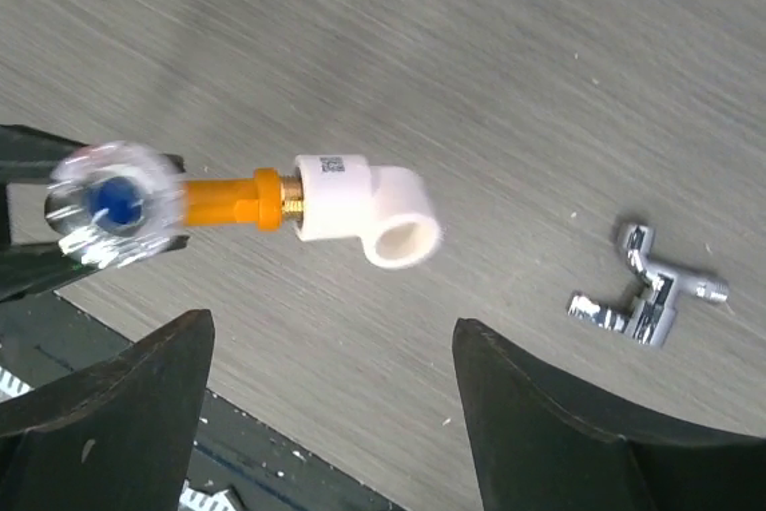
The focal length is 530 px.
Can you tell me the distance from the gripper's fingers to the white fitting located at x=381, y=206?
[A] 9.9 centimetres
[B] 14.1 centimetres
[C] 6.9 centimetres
C
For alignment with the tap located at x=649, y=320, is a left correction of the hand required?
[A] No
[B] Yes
A
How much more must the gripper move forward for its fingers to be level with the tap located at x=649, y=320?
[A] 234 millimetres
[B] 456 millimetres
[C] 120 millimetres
C
